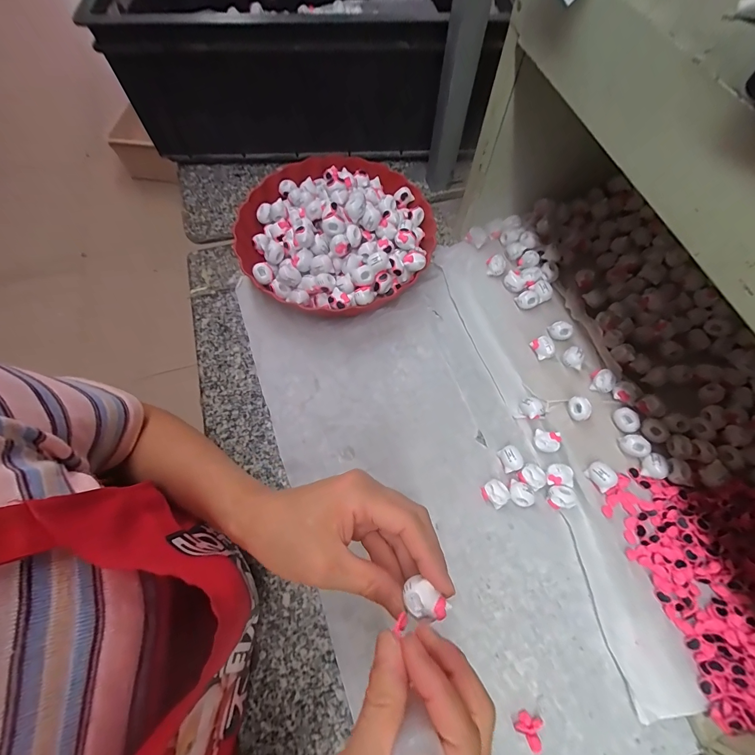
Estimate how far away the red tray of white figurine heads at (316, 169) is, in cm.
46.2
